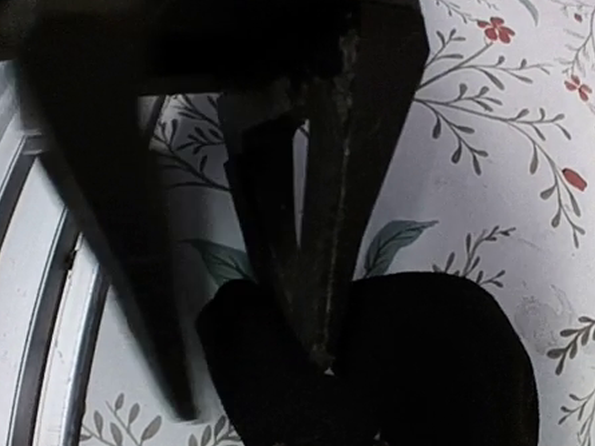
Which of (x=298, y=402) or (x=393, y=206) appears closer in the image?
(x=298, y=402)

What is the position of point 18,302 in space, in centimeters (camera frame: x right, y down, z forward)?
(-8.6, 2.4, 12.1)

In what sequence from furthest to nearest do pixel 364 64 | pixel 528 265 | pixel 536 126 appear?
pixel 536 126 → pixel 528 265 → pixel 364 64

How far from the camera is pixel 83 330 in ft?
0.389

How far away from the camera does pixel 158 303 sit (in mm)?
72

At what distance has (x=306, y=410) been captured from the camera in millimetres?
98

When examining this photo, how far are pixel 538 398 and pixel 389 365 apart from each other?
0.170ft

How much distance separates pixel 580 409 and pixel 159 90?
0.151 metres

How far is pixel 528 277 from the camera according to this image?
0.424ft

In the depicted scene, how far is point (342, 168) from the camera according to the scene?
8.1 cm

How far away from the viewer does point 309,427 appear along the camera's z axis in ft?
0.309

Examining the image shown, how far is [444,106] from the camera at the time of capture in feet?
0.520

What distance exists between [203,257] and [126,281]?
6.2 centimetres

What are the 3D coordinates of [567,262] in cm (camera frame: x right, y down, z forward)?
(8.9, 1.3, 13.2)

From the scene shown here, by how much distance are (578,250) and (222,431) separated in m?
0.126

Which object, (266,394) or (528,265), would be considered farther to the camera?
(528,265)

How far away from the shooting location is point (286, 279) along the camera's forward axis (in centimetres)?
11.1

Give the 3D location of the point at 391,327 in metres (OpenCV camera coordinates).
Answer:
(0.022, 0.025, 0.105)

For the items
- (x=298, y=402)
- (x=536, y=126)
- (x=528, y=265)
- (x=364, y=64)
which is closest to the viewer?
(x=364, y=64)

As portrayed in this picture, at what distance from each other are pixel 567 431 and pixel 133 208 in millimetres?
128

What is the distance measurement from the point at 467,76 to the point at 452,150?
0.131 feet

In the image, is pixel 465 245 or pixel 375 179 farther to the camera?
pixel 465 245

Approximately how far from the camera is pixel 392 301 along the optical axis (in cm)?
10.7
